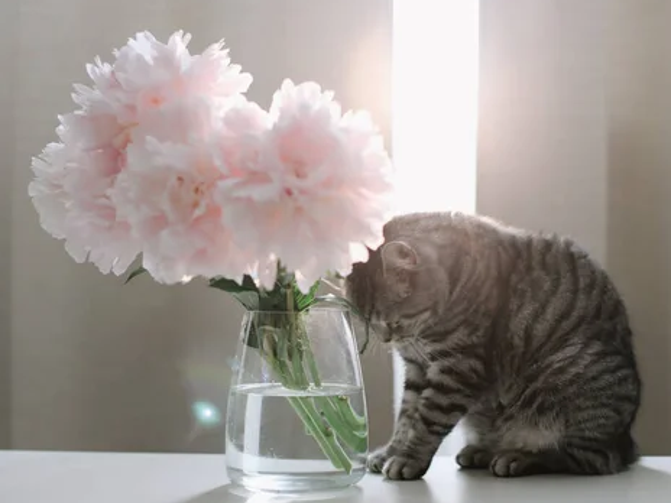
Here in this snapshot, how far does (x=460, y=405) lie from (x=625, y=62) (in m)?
0.78

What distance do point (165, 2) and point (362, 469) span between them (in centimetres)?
98

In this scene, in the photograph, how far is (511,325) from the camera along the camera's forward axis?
1.14m

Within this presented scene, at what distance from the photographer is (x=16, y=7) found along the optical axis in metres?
1.68

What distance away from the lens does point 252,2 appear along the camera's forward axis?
1.65 meters

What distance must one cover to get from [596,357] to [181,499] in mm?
501

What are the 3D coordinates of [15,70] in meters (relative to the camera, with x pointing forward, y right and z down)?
(1.68, -0.55, -0.31)

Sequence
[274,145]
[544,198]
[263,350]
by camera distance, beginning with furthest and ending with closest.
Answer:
[544,198], [263,350], [274,145]

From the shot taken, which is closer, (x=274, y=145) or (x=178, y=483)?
(x=274, y=145)

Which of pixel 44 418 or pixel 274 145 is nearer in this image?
pixel 274 145

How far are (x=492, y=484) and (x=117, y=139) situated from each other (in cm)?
56

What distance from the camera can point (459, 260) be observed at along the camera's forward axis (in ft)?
3.77

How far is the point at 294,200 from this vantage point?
2.57 ft

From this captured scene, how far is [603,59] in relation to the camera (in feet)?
5.24

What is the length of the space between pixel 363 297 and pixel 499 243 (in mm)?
189

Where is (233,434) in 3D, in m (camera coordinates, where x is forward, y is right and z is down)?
(0.99, -0.10, 0.19)

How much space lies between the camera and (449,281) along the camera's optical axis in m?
1.14

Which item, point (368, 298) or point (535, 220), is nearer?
point (368, 298)

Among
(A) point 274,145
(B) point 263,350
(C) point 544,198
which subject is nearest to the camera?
(A) point 274,145

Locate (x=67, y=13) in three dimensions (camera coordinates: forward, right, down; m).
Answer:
(1.67, -0.46, -0.41)

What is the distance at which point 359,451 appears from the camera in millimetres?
993

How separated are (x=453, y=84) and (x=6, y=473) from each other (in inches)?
37.0

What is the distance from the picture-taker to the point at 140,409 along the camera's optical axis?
1670 mm
